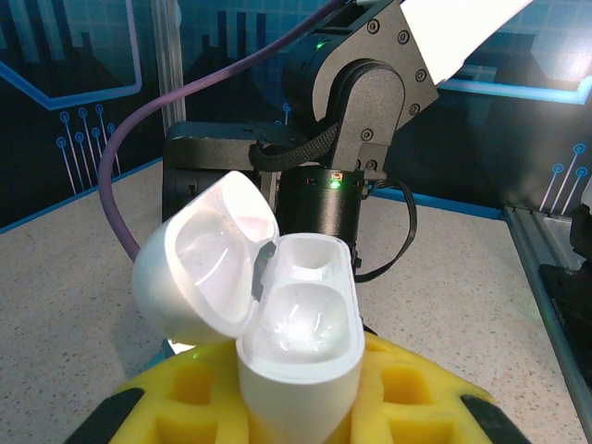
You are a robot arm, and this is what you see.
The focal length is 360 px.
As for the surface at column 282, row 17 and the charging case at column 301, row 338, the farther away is the surface at column 282, row 17.
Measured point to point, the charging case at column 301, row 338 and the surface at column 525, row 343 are 16.3 inches apart.
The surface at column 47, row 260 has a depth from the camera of 17.9 inches.
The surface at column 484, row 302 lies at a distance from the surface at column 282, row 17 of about 23.7 inches.
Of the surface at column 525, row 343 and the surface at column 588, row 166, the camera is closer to the surface at column 525, row 343.
